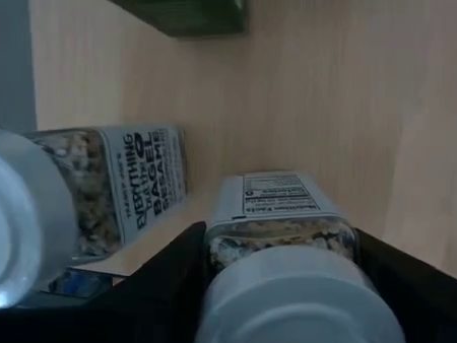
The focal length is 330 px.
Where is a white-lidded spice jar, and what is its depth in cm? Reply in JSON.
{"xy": [274, 212], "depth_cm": 9.6}
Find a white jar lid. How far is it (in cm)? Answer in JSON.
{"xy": [1, 223], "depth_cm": 7.4}
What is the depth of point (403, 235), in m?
0.31
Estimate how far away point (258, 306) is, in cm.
6.3
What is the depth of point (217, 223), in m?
0.09
